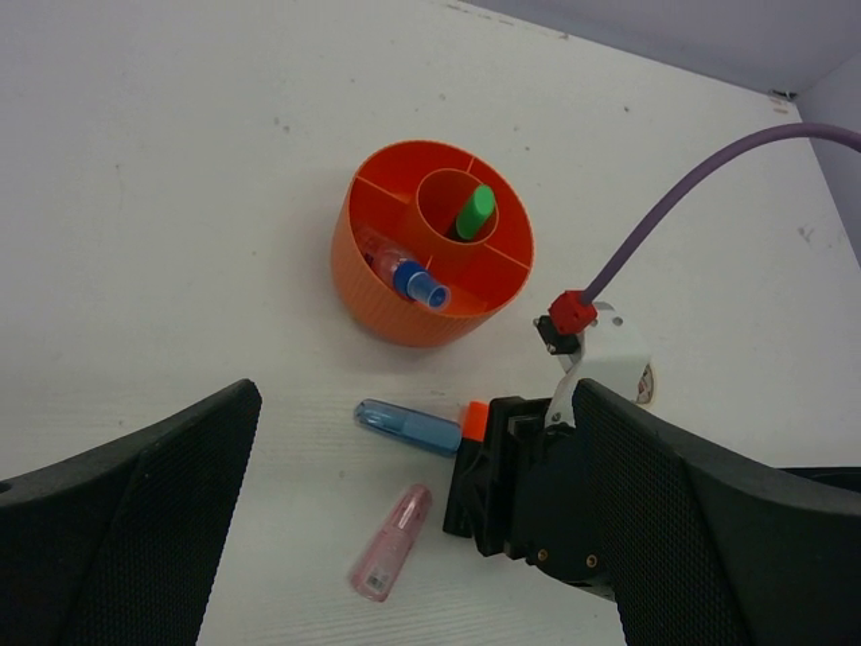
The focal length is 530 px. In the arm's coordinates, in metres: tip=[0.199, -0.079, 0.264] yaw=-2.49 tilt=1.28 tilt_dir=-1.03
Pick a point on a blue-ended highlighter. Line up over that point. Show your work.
Blue-ended highlighter: pixel (425, 431)
Where the gripper would land: (301, 501)
Error right in the picture ≈ 0.088 m
Error up in the picture ≈ 0.053 m
Picture right, in the arm's axes = (cos(yaw), sin(yaw)) = (cos(-2.49), sin(-2.49)) = (-0.795, -0.606)
Picture up, in the arm's axes = (-sin(yaw), cos(yaw)) = (0.606, -0.795)
Move = error right × picture right + error up × picture up = 0.088 × (-0.795, -0.606) + 0.053 × (0.606, -0.795) = (-0.038, -0.095) m
New position = tip + move = (0.199, -0.079) + (-0.038, -0.095) = (0.161, -0.174) m
Length of the move = √((-0.038)² + (-0.095)²) = 0.102 m
Lined up before the move (within 0.02 m)? 0.102 ≥ 0.02, so no
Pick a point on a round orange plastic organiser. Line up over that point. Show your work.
Round orange plastic organiser: pixel (486, 265)
Where the gripper would land: (301, 501)
Error right in the picture ≈ 0.116 m
Error up in the picture ≈ 0.173 m
Picture right, in the arm's axes = (cos(yaw), sin(yaw)) = (cos(-2.49), sin(-2.49)) = (-0.795, -0.606)
Picture up, in the arm's axes = (-sin(yaw), cos(yaw)) = (0.606, -0.795)
Move = error right × picture right + error up × picture up = 0.116 × (-0.795, -0.606) + 0.173 × (0.606, -0.795) = (0.013, -0.208) m
New position = tip + move = (0.199, -0.079) + (0.013, -0.208) = (0.212, -0.287) m
Length of the move = √(0.013² + (-0.208)²) = 0.208 m
Lined up before the move (within 0.02 m)? 0.208 ≥ 0.02, so no
